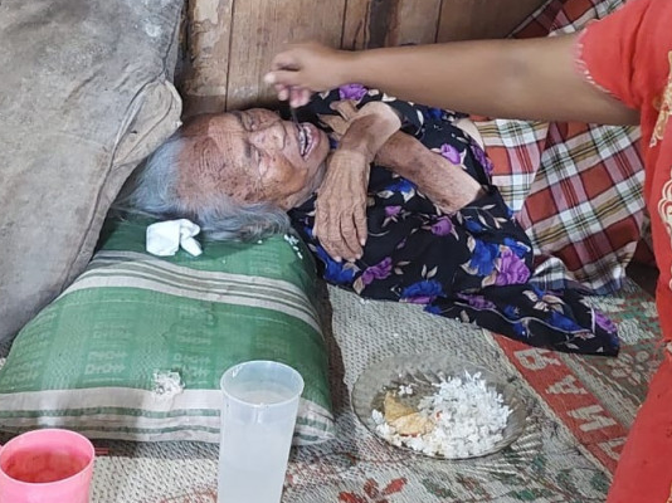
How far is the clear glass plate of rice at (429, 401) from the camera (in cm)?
194.9
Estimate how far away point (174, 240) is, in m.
2.064
